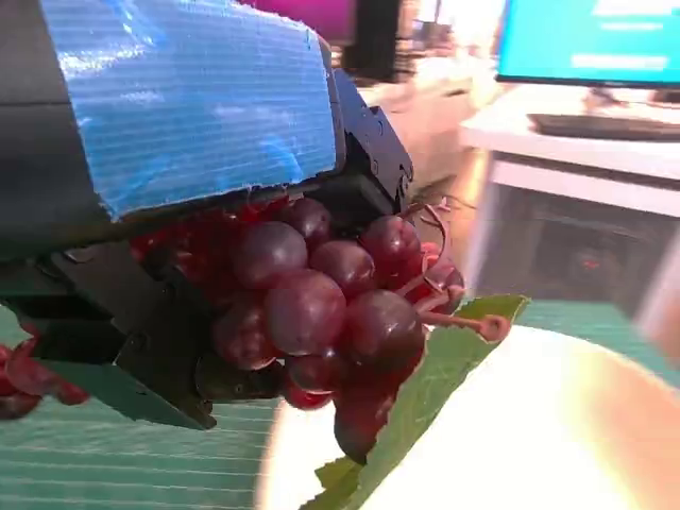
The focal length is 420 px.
Q: What's the depth of the spot at column 434, row 438 in this frame?
A: Somewhere near 27.2 cm.
Q: How far is the spot at column 179, row 289 from where the picture was taken?
A: The depth is 8.5 cm.
Q: What's the z-distance of the plate at pixel column 531, row 436 from the camera? Not visible? Then just say 'N/A'.
A: Roughly 27.6 cm.
